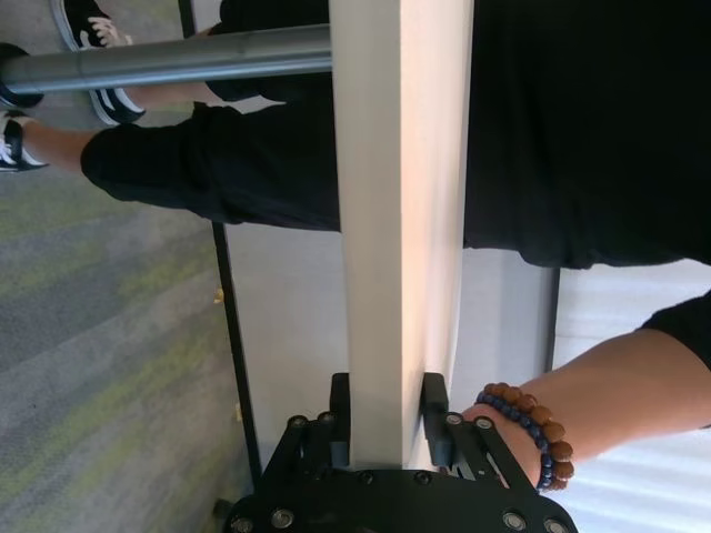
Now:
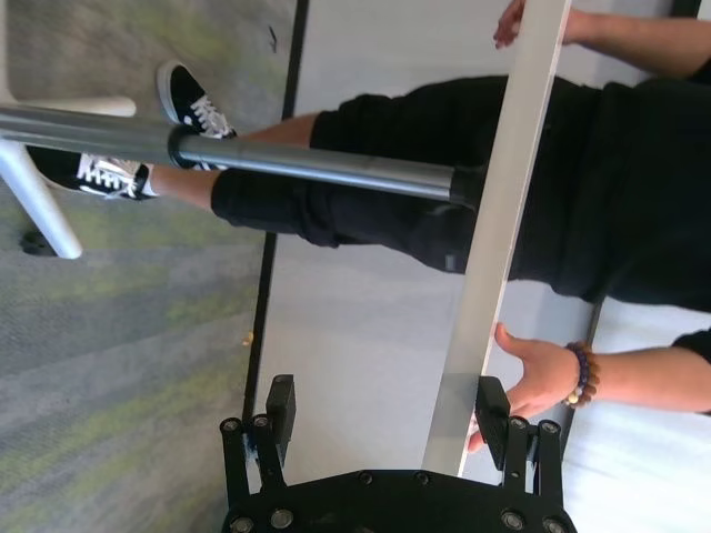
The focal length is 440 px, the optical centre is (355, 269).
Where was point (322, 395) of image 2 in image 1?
[309, 332]
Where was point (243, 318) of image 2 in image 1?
[207, 275]
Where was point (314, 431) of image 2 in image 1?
[310, 368]
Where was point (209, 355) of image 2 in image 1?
[181, 322]
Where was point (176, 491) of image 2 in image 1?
[188, 459]
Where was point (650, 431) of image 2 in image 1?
[633, 286]
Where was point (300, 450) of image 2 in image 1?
[301, 389]
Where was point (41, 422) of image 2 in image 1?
[12, 434]
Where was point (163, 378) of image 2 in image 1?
[137, 356]
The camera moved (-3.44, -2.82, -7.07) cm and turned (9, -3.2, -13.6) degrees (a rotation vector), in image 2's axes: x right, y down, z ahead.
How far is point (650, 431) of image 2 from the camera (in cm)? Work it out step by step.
Match in image 1: (633, 286)
Lens distortion: small
Corrected for the turn = (633, 286) rotated by (-9, 3.2, 13.6) degrees = (657, 431)
Shift in x = 657 - 650 = 7 px, too small to triangulate
Depth by eye ~ 106.7 cm
